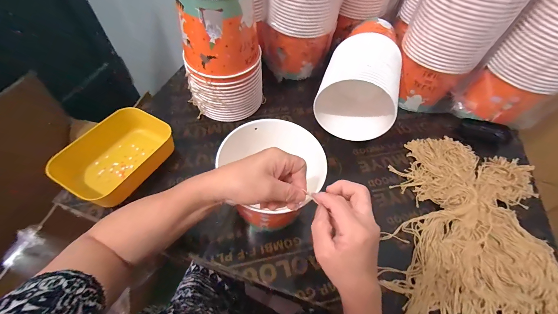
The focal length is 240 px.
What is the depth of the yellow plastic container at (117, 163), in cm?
47.1
